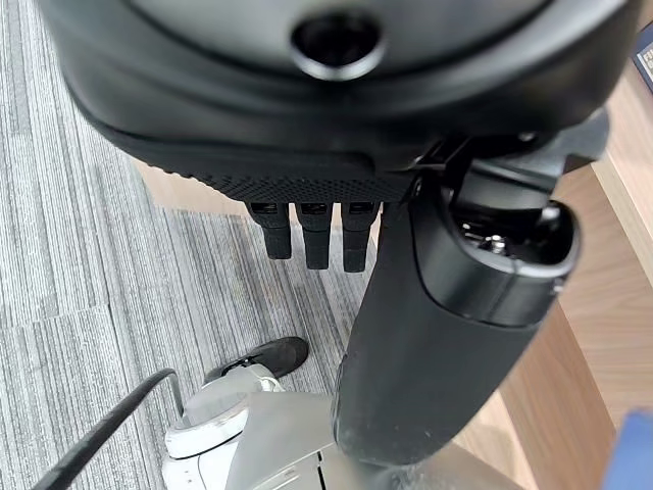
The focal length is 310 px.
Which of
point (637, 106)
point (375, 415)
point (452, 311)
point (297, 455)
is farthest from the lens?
point (637, 106)

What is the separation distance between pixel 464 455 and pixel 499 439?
539 millimetres

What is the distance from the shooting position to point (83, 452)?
0.456 ft

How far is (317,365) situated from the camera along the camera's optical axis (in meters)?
0.59

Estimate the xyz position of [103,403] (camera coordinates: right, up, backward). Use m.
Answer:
(-0.379, -0.236, -0.487)

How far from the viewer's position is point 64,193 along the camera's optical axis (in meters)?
0.55

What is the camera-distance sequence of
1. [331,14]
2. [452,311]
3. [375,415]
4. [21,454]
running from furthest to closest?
[21,454]
[375,415]
[452,311]
[331,14]

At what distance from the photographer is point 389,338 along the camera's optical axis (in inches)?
3.02

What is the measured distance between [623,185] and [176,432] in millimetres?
450

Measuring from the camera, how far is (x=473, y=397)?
3.08 inches

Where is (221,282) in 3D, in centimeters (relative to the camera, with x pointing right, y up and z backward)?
(-22.6, -5.1, -57.8)

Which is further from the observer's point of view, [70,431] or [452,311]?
[70,431]

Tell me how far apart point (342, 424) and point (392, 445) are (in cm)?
2.0

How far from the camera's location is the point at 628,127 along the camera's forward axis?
310 mm

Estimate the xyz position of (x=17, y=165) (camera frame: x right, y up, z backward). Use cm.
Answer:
(-58.0, 15.8, -54.3)

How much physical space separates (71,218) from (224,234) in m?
0.26

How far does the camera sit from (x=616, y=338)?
0.42 meters

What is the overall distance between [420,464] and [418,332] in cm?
8.9

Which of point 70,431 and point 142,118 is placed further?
point 70,431

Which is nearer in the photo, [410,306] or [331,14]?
[331,14]

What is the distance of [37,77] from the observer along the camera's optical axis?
60.3cm

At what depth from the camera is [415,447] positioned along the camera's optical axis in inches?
3.75
